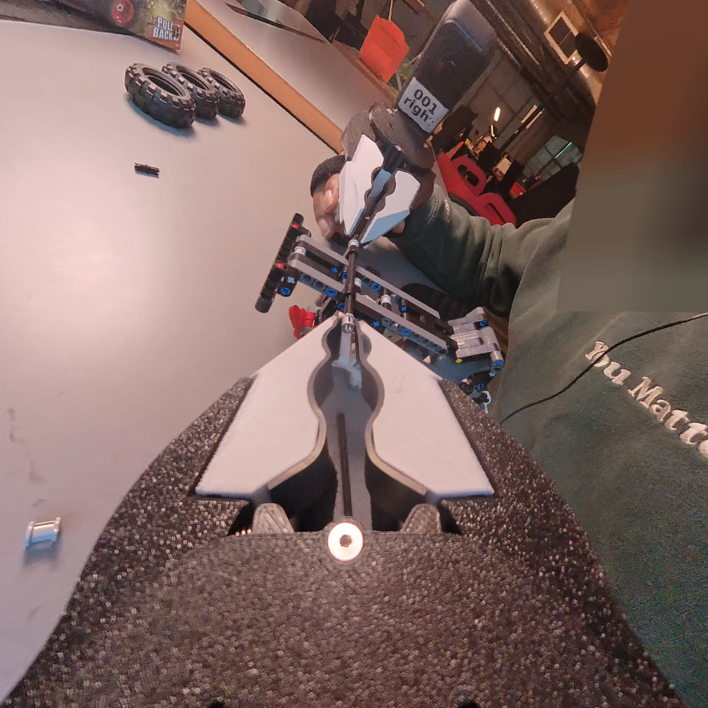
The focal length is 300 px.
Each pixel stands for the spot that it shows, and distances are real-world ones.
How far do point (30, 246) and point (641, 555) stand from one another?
40.2 cm

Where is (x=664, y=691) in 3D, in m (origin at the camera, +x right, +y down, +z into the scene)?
(0.042, 0.046, 0.040)

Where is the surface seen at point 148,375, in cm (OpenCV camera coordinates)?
(-10.6, 1.1, 15.3)

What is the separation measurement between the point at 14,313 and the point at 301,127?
0.537m

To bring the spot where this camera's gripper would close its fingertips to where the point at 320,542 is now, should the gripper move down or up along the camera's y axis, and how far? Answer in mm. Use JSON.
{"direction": "down", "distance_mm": 47}

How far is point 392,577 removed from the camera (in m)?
0.048

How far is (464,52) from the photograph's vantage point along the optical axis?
0.215 m

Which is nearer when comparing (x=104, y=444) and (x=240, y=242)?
(x=104, y=444)

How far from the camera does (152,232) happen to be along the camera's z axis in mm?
205

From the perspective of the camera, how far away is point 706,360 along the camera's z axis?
19.7cm

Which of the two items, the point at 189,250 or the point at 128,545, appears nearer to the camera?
the point at 128,545

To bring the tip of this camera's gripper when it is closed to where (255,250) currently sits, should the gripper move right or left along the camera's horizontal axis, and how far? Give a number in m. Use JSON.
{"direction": "left", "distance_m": 0.086}

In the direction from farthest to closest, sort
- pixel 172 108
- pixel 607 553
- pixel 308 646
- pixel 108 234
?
1. pixel 172 108
2. pixel 607 553
3. pixel 108 234
4. pixel 308 646

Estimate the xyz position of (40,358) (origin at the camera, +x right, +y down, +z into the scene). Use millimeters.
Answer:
(-138, 2, 131)

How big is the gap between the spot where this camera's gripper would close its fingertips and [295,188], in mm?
301

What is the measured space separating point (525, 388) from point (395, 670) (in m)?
0.325

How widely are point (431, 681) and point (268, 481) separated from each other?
0.138 feet

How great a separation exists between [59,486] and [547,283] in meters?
0.429

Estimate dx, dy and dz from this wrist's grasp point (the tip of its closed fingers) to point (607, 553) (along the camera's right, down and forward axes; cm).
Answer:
(17.8, 15.4, 5.6)

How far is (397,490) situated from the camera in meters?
0.070

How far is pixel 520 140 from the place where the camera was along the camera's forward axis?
4.858m

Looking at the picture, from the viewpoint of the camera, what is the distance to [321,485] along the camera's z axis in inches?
2.93

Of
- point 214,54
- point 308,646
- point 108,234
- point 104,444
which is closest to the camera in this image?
point 308,646

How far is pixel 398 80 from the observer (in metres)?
2.729

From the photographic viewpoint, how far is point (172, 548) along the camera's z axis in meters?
0.055

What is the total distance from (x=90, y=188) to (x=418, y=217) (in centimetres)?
31.3

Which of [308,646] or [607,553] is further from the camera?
[607,553]
